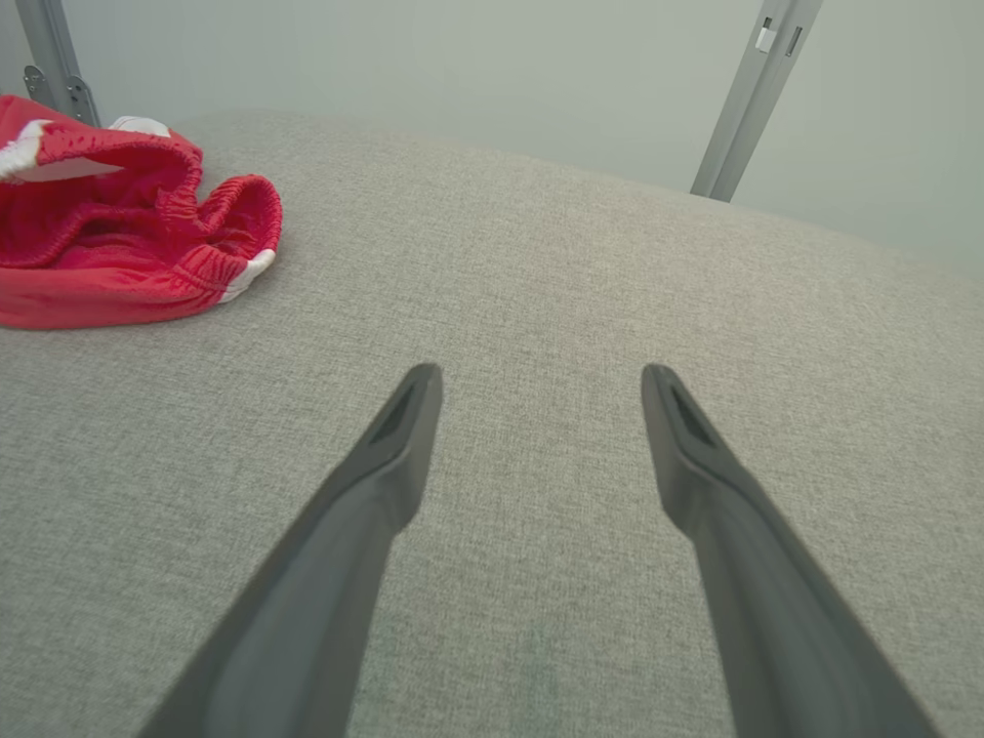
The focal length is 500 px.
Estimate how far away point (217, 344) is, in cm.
20.4
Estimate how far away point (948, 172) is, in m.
0.710
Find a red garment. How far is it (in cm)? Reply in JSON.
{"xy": [49, 232], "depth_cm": 20.8}
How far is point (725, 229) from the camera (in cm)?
37.9
